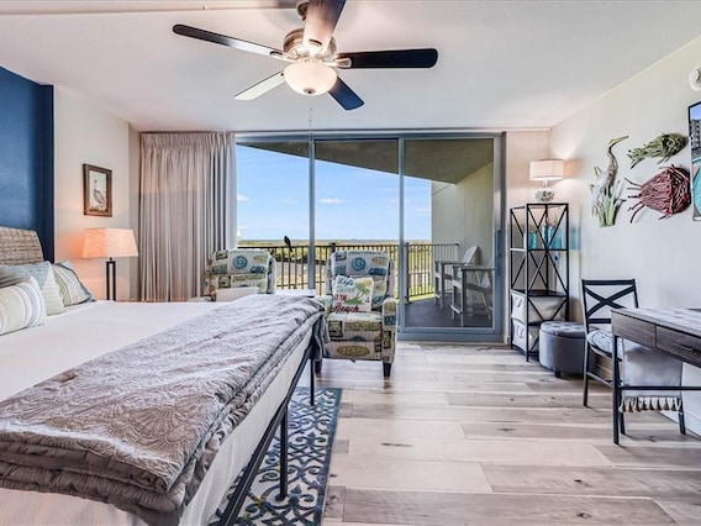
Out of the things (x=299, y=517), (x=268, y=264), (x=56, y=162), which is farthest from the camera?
(x=268, y=264)

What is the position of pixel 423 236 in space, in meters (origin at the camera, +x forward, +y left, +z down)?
(4.97, -0.94, -0.34)

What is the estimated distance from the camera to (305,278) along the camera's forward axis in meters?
5.13

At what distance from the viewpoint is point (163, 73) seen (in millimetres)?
3057

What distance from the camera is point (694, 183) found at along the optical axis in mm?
2549

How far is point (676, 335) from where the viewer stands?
6.63 feet

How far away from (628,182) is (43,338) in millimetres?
4168

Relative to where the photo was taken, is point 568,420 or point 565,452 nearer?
point 565,452

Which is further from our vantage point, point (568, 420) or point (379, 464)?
point (568, 420)

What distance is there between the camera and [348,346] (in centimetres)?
347

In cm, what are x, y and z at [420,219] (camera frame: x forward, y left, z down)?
(491, -88, -55)

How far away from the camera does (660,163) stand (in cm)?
288

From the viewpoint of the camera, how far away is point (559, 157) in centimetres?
439

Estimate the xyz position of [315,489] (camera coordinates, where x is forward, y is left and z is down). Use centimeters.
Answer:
(192, 17, 112)

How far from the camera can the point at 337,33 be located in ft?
8.10

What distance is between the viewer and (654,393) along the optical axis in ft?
8.18

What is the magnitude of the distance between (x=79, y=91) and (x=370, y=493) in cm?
398

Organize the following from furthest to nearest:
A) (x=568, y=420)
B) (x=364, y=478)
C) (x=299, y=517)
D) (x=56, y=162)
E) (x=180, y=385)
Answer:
1. (x=56, y=162)
2. (x=568, y=420)
3. (x=364, y=478)
4. (x=299, y=517)
5. (x=180, y=385)

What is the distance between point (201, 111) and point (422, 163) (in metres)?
2.63

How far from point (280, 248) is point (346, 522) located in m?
3.86

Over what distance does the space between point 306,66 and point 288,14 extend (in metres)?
0.39

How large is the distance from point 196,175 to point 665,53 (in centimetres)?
454

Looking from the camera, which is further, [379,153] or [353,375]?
[379,153]
